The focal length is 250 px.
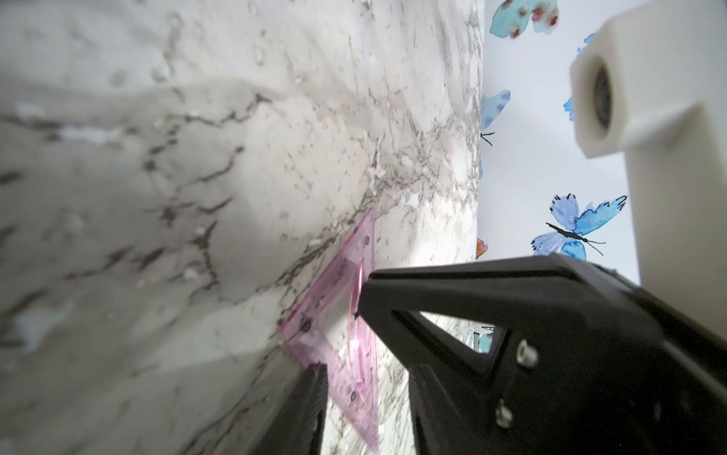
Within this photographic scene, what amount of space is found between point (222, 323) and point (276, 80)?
6.7 cm

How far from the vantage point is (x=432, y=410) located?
0.07 m

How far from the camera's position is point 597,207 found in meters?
0.41

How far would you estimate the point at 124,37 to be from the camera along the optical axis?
0.05 m

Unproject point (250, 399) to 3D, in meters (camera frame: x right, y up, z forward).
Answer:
(-0.034, -0.046, 0.076)

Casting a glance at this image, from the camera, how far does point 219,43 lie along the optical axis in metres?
0.06

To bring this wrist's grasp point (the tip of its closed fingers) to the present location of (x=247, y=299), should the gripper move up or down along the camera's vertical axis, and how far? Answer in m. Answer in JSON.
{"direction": "up", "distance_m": 0.032}

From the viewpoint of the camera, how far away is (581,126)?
0.07 meters

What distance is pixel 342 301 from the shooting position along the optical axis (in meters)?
0.11

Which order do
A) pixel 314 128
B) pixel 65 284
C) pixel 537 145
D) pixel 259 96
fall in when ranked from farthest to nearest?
pixel 537 145, pixel 314 128, pixel 259 96, pixel 65 284

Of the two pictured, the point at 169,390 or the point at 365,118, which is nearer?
the point at 169,390

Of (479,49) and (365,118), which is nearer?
(365,118)

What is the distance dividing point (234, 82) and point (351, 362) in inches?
4.50

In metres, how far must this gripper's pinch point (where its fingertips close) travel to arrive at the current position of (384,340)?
0.01

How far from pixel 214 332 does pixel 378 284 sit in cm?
5.6

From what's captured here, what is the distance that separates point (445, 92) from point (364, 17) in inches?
5.67

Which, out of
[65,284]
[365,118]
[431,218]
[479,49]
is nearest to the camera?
[65,284]

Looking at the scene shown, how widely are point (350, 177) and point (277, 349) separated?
6.9 centimetres

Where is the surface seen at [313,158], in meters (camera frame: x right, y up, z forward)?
(-0.019, 0.025, 0.092)

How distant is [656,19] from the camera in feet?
0.18

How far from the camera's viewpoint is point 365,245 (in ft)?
0.42

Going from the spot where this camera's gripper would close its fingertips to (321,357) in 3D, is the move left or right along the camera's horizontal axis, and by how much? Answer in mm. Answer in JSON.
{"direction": "left", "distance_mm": 18}

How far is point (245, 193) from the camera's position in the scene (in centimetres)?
7.0

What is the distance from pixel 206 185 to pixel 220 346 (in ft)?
0.13

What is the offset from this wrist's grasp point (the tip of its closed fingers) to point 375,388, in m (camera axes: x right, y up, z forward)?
(0.005, -0.034, 0.052)

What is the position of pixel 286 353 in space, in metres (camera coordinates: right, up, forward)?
(-0.027, -0.039, 0.087)

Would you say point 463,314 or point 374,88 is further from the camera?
point 374,88
